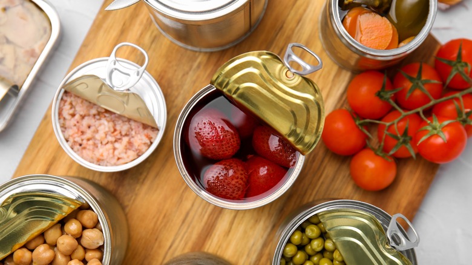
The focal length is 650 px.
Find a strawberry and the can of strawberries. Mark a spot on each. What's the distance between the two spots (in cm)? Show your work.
Strawberry: at (213, 135), depth ≈ 38.8 cm
Can of strawberries: at (250, 129), depth ≈ 39.7 cm
Difference in the image plane ≈ 2.3 cm
Depth difference = 39.7 − 38.8 = 0.9 cm
Straight-line distance = √(difference in the image plane² + depth difference²) = √(2.3² + 0.9²) = 2.5 cm
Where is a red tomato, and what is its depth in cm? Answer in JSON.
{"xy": [439, 144], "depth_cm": 40.6}
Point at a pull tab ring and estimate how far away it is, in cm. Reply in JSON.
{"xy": [122, 72], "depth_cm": 40.7}
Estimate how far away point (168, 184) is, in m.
0.429
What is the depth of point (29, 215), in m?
0.387
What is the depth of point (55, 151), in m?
0.431
